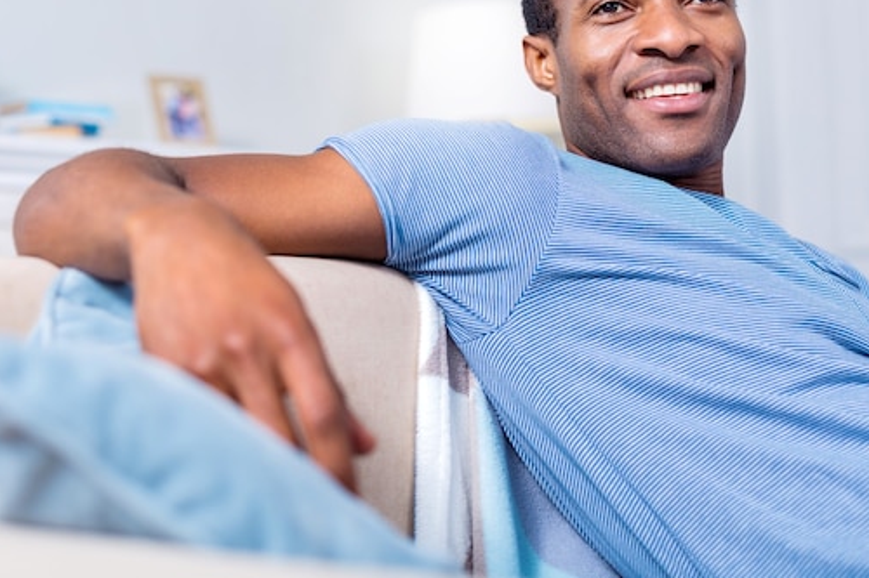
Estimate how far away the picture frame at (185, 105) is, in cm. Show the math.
Edge pixels: (181, 76), (181, 142)
True size ≈ 17.2 cm
Size in pixels = 142 − 76 = 66 px
Focal length ≈ 1280 px
Distance from the camera = focal length × true size / size in pixels = 1280 × 17.2 / 66 = 333.6 cm
